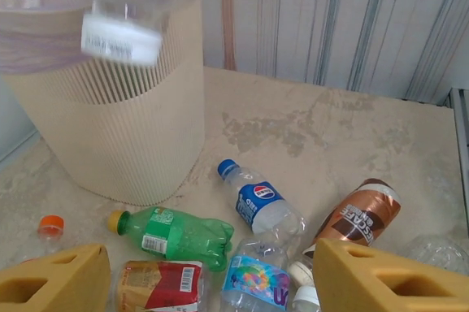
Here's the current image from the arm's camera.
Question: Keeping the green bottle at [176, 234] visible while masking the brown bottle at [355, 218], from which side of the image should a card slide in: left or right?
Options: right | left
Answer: right

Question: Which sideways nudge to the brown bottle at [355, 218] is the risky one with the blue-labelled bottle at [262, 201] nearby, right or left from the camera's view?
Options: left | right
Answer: left

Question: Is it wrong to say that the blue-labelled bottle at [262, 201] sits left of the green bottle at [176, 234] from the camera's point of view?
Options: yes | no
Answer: yes

